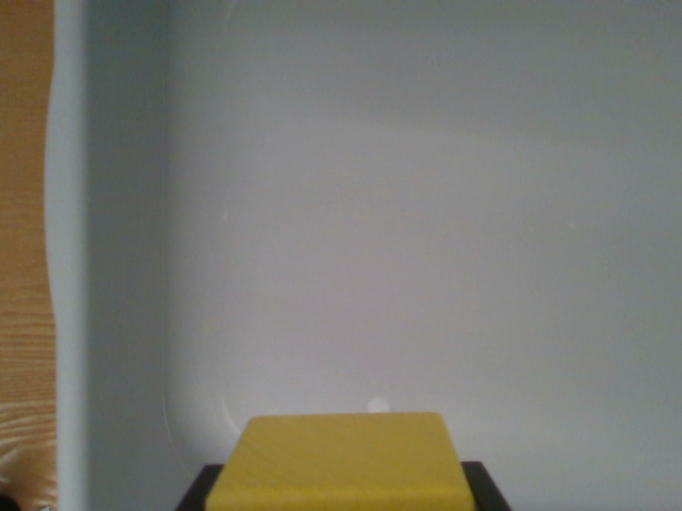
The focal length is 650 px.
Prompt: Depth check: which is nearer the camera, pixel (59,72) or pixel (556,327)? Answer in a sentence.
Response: Of the two, pixel (59,72) and pixel (556,327), the one nearest the camera is pixel (59,72).

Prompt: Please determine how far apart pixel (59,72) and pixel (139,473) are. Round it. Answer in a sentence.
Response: Pixel (59,72) and pixel (139,473) are 0.24 m apart.

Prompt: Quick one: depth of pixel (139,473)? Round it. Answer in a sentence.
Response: The distance between the lens and pixel (139,473) is 0.41 m.

